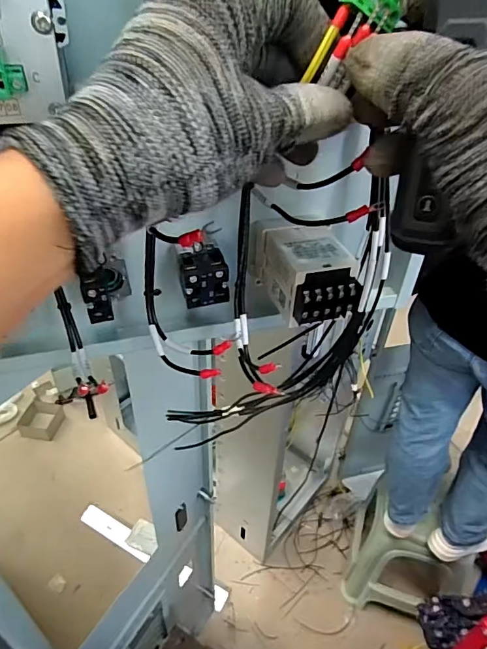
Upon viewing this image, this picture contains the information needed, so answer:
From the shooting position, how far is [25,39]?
0.166 m

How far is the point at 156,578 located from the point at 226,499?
657mm

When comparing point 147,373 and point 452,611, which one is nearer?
point 147,373

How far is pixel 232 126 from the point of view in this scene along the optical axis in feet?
0.493

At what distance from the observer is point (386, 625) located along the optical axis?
1.509 m

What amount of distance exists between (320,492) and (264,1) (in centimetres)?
194.2

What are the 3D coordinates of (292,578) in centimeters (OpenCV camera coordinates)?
(17.9, 92.6, 163.1)

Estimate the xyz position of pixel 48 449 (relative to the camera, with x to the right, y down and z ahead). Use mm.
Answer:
(-868, 557, 1995)

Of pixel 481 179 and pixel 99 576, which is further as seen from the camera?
pixel 99 576

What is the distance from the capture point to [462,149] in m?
0.147

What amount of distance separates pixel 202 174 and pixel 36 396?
7.521 ft

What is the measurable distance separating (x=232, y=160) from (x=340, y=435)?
1765 millimetres

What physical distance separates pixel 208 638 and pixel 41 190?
1.693 metres

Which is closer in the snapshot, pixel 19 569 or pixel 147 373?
pixel 147 373

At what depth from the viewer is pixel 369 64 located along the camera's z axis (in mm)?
171

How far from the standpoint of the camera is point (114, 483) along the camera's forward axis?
1.929 metres

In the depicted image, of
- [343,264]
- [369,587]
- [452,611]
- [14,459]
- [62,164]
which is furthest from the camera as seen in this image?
[14,459]

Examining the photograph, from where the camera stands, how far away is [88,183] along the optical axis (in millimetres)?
136

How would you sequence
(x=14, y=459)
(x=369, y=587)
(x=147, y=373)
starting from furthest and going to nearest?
(x=14, y=459) > (x=369, y=587) > (x=147, y=373)

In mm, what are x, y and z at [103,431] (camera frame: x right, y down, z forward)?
(-662, 507, 2117)

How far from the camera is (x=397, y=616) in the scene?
5.018 ft

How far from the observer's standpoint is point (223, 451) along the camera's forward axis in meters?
1.589

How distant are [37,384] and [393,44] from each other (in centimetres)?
234.1
